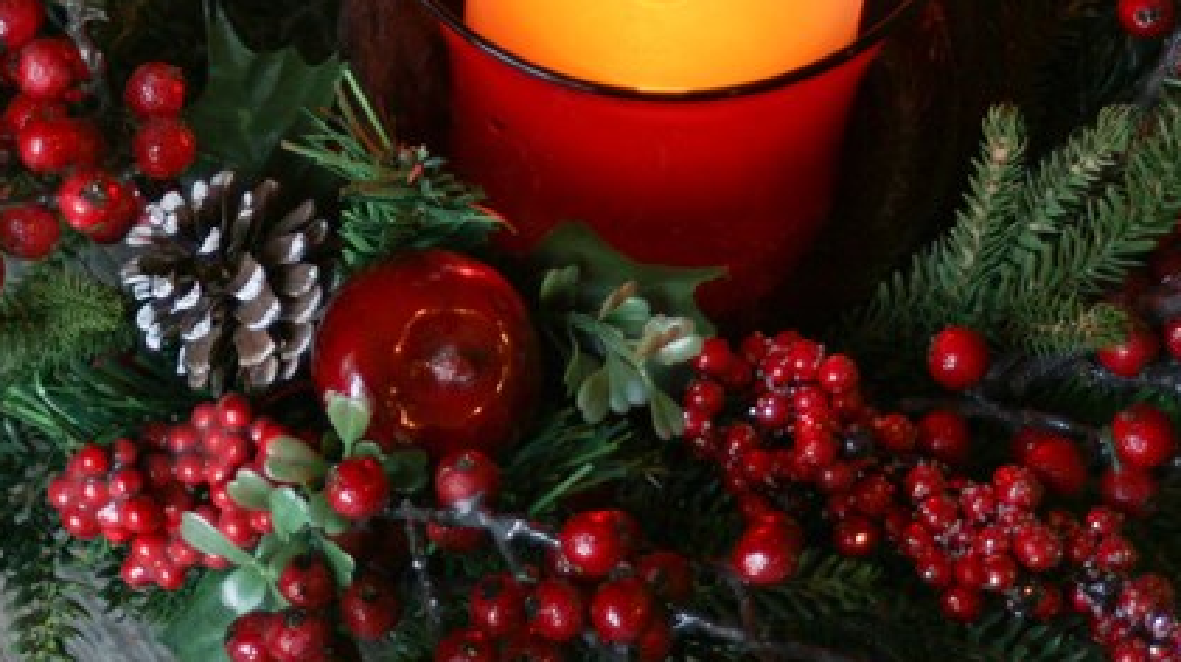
The pine cone at (228,281) and the red ornament ball at (433,352): distance, in cm?
4.5cm.
What's the z-distance of the red ornament ball from the camera, in cm?
62.5cm.
I want to know how far the pine cone at (228,281) is from the camera. I need it in cm.
64.8cm.
